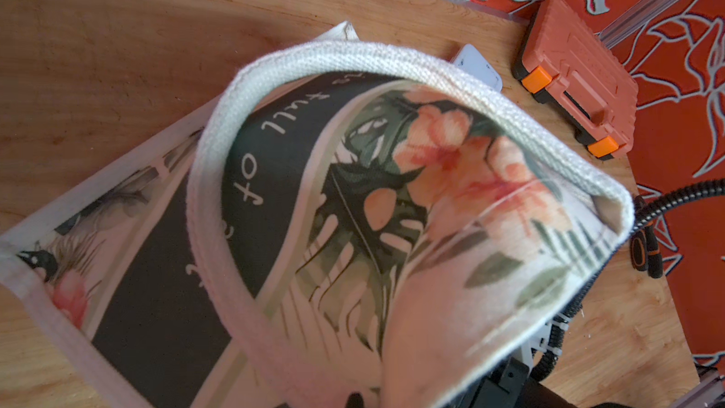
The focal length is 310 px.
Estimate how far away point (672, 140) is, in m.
0.672
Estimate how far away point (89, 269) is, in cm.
24.0
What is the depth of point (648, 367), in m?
0.538
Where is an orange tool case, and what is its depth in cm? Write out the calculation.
Position in the image: (573, 74)
Edge pixels: (529, 27), (633, 140)
Apparent size = sqrt((633 - 529)**2 + (140 - 27)**2) = 154 px
Physical size ~ 27.5 cm
Depth = focal length * physical size / apparent size = 310 * 27.5 / 154 = 55.4 cm
